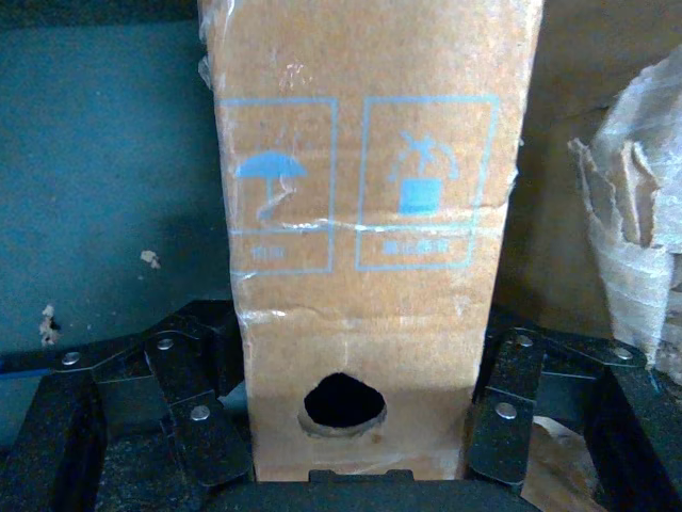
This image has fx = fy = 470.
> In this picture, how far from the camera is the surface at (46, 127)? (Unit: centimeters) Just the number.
20.1
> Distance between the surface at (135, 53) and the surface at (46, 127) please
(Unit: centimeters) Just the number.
5.3
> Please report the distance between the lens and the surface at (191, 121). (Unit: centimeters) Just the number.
21.8
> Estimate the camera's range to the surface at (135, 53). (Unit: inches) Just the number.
8.1
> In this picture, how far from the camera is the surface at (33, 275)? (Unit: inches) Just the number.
8.4
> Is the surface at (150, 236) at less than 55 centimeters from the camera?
yep
